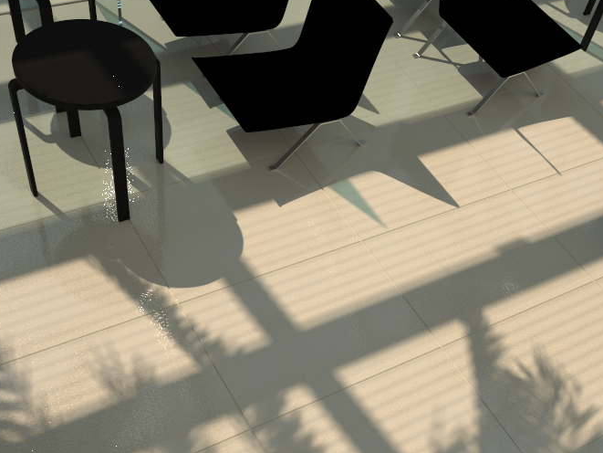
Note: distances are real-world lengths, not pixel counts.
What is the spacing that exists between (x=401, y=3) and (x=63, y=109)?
9.11ft

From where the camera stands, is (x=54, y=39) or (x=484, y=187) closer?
(x=54, y=39)

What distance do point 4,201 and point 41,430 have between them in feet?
4.80

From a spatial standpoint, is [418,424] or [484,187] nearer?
[418,424]

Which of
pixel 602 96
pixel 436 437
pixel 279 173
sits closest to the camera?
pixel 436 437

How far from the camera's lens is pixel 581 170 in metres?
5.29

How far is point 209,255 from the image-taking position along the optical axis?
4399 mm

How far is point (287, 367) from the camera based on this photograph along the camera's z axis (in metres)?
3.94

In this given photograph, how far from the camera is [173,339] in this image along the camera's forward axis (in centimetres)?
399

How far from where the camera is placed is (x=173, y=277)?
4.26 metres

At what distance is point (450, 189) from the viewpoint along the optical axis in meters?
5.00

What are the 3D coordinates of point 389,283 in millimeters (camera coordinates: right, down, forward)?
(487, 316, 4407)

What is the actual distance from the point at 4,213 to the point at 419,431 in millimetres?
2501

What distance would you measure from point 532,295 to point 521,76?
2101 mm

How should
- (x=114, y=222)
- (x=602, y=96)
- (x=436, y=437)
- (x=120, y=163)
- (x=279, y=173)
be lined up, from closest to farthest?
(x=436, y=437) < (x=120, y=163) < (x=114, y=222) < (x=279, y=173) < (x=602, y=96)

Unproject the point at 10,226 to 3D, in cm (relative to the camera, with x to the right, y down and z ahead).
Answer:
(-154, 1, 438)

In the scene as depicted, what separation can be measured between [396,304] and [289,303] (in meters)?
0.59

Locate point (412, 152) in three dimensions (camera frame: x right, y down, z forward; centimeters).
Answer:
(72, -47, 520)

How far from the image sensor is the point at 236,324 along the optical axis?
161 inches

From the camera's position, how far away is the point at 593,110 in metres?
5.76

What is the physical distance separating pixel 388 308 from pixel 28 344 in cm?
183

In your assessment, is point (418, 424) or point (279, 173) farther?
point (279, 173)

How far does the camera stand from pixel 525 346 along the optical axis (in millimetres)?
4210
